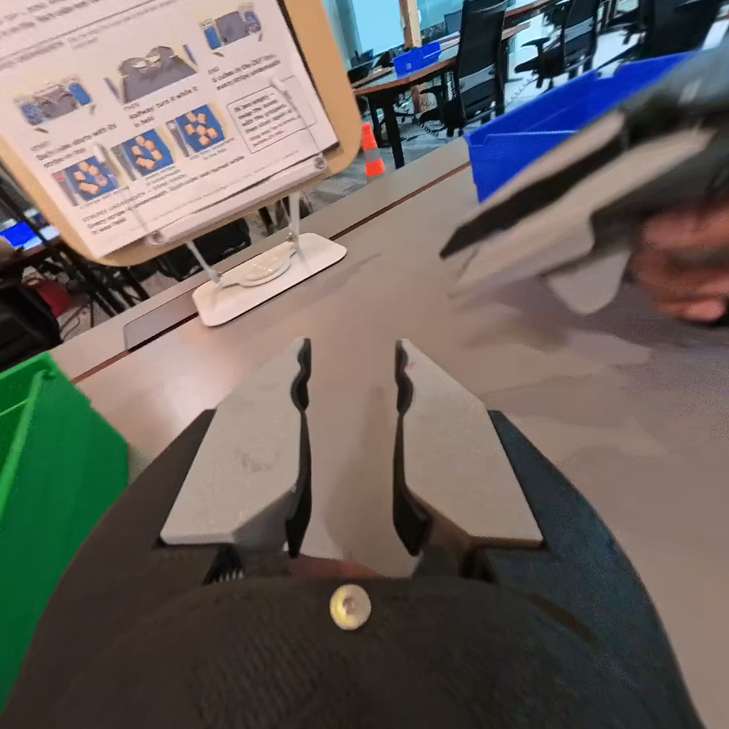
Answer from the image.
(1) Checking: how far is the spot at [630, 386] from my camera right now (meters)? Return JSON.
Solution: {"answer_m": 0.221}
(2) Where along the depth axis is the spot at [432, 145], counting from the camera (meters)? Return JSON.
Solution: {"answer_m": 3.866}
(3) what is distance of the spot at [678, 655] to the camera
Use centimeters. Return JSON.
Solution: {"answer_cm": 13.2}
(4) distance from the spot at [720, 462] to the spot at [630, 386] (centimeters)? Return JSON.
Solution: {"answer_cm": 5.8}
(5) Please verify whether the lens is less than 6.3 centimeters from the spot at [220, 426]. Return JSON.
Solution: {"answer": false}
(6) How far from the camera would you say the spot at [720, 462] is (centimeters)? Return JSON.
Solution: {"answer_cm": 17.6}
